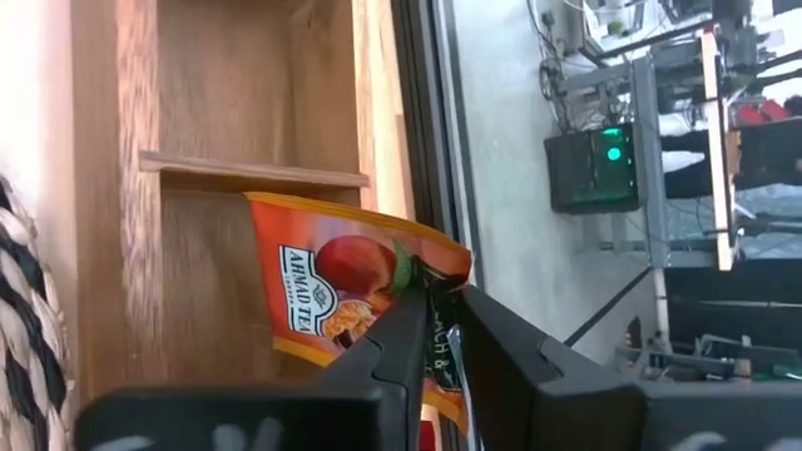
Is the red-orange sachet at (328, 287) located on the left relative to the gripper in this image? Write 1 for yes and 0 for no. 1
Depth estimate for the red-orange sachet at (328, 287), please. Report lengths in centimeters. 10.7 centimetres
